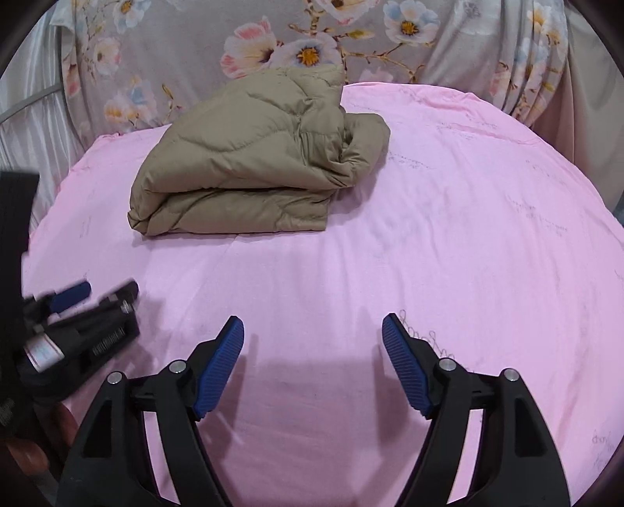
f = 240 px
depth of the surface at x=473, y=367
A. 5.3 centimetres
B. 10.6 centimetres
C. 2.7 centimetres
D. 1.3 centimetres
B.
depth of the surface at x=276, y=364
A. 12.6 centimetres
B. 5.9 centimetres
A.
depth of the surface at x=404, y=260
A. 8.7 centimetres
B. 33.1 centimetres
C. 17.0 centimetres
C.
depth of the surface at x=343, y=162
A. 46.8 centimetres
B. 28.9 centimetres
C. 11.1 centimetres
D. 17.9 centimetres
D.
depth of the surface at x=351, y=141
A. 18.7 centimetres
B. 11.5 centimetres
A.
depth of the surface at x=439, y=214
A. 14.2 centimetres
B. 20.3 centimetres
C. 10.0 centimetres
B.
